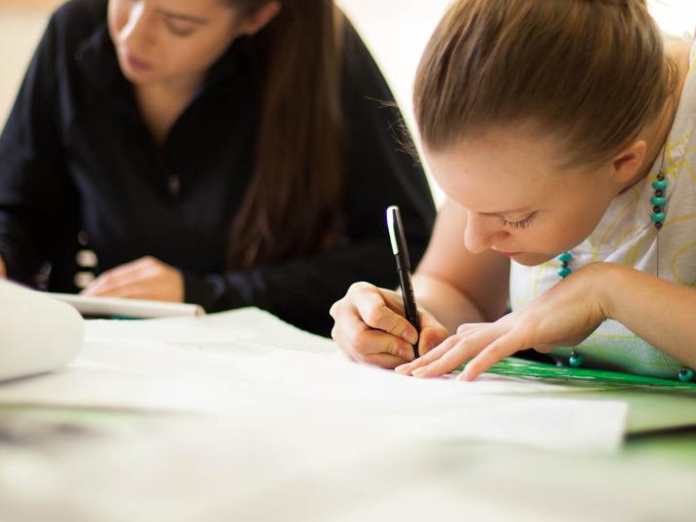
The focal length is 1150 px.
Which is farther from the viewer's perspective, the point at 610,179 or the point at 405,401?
the point at 610,179

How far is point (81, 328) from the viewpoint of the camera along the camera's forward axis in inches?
33.0

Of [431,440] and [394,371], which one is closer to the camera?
[431,440]

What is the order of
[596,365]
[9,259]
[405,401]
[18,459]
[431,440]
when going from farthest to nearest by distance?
[9,259] > [596,365] > [405,401] > [431,440] > [18,459]

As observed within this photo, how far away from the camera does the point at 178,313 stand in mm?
1197

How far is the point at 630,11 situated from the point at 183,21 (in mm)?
752

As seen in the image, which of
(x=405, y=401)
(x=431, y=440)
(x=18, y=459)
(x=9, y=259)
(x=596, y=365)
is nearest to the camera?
(x=18, y=459)

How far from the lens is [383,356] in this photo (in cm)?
98

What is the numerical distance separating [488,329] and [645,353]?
0.64 feet

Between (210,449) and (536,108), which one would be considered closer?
(210,449)

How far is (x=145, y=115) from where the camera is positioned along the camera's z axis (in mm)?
1684

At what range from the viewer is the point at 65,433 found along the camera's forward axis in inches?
22.5

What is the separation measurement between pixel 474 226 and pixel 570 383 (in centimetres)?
15

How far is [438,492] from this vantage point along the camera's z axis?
18.6 inches

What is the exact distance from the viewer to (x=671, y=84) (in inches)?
40.0

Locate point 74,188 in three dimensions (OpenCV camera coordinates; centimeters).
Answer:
(-41, -11, 174)

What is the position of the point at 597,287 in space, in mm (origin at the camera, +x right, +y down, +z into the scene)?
(201, 22, 923)

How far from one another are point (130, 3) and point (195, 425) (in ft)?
3.49

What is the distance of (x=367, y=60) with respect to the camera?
168 cm

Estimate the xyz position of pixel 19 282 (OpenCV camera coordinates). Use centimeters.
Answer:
(-45, 3, 157)

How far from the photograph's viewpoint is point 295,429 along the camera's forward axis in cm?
58

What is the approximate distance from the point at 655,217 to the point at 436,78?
0.25 meters

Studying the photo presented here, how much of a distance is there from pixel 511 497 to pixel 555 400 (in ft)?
1.04
